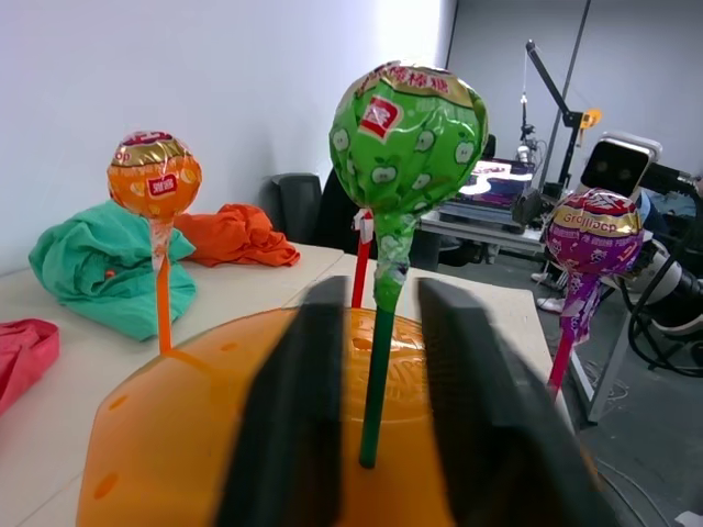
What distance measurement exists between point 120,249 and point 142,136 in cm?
35.5

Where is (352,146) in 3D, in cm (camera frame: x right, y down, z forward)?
(0.0, -2.8, 10.2)

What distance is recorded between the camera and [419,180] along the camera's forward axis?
9.9 centimetres

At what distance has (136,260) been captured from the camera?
23.69 inches

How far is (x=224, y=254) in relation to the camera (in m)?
0.807

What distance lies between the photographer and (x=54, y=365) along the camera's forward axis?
0.464 meters

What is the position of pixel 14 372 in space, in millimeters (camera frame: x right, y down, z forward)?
(-316, 101, 401)

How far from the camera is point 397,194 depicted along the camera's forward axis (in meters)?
0.100

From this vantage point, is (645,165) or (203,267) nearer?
(645,165)

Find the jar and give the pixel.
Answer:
[165, 439]

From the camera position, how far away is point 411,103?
0.325ft

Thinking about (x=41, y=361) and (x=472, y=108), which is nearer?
(x=472, y=108)

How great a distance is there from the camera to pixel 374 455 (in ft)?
0.308

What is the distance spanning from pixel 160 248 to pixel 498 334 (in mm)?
266

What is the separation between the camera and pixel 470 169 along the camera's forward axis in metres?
0.105

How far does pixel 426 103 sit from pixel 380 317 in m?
0.051

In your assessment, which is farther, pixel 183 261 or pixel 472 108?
pixel 183 261
